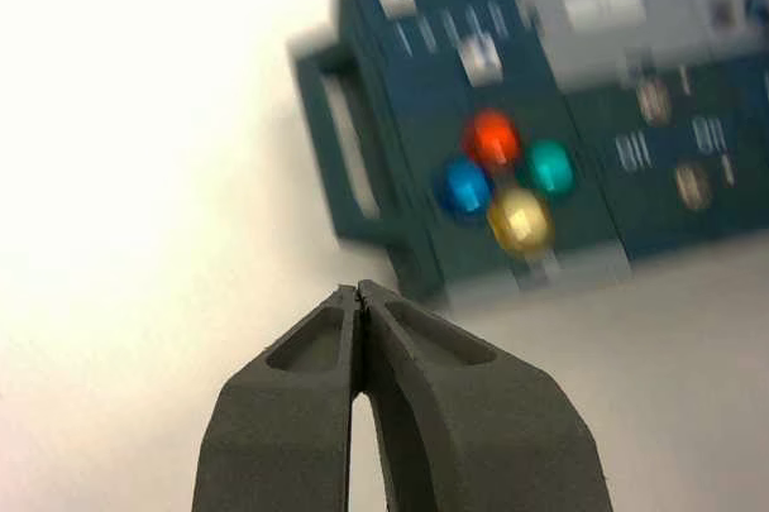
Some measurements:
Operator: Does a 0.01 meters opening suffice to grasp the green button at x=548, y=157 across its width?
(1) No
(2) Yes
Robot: 1
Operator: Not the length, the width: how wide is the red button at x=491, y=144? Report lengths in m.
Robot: 0.032 meters
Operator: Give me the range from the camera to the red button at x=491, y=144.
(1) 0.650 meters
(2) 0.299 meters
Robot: 2
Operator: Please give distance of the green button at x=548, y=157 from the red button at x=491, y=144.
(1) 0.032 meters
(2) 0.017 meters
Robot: 1
